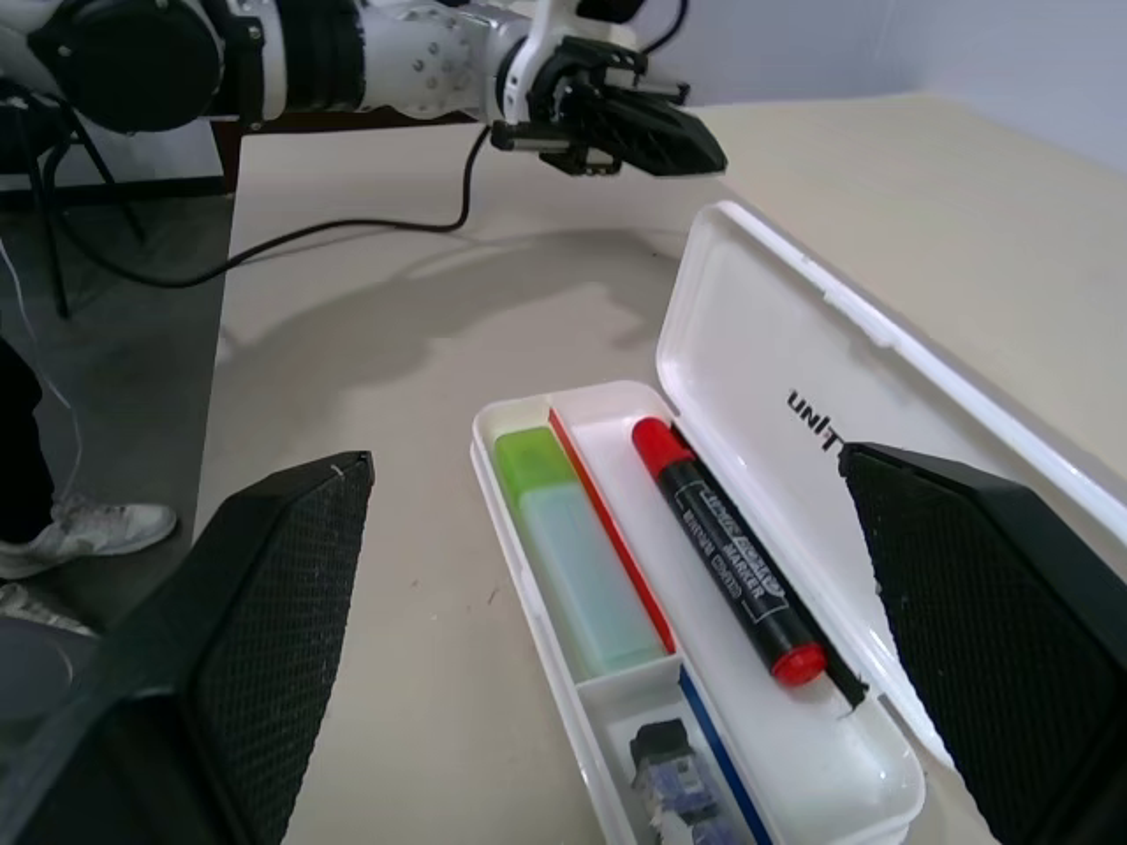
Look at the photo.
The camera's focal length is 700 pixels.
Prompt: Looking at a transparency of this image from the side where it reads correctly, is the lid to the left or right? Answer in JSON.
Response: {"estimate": "right"}

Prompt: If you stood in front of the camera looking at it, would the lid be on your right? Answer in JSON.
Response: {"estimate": "no"}

